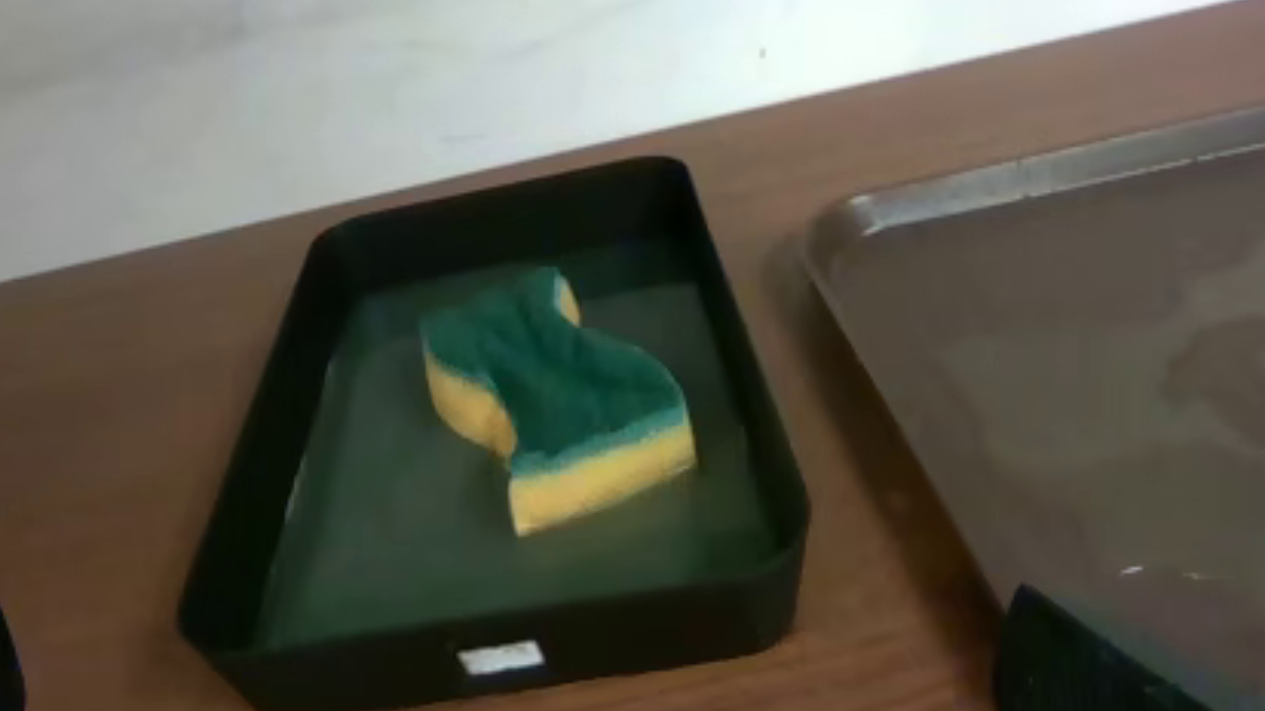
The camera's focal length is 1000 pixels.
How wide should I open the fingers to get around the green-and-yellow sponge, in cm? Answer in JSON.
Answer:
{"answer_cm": 7.9}
